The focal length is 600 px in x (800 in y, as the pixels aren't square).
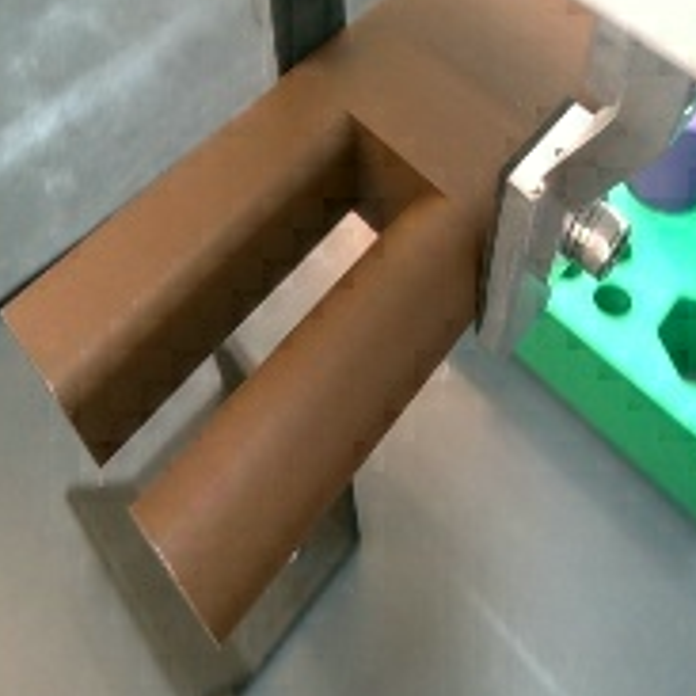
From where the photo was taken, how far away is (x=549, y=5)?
154 millimetres

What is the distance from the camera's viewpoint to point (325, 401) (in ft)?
0.356

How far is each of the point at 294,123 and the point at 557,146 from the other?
6.1cm

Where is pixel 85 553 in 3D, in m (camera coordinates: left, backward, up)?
(0.151, -0.350, -0.089)

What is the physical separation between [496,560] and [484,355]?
10.4 centimetres

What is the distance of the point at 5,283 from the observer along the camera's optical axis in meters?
0.443

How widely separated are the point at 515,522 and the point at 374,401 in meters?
0.245

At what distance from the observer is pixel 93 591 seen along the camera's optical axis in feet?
1.111

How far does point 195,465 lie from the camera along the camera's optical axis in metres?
0.104

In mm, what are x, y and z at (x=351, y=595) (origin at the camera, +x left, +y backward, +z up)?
(-2, -323, -100)

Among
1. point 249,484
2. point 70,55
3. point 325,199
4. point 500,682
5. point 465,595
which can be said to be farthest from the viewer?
point 70,55

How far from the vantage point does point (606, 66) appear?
9.9cm

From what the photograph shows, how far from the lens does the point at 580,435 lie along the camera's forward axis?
0.353m

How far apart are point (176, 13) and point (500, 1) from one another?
0.415 metres

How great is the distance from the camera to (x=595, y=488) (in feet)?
1.103

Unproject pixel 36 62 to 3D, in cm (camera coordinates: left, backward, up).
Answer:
(23.9, -45.5, 16.4)

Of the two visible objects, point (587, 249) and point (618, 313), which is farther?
point (618, 313)

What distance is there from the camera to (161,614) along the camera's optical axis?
11.72 inches

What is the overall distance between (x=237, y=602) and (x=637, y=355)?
0.278 meters

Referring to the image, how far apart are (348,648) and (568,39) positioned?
24.6 cm

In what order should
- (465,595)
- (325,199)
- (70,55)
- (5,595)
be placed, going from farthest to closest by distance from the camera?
(70,55)
(5,595)
(465,595)
(325,199)

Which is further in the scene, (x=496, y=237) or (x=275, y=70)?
(x=275, y=70)

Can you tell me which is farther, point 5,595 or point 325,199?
point 5,595
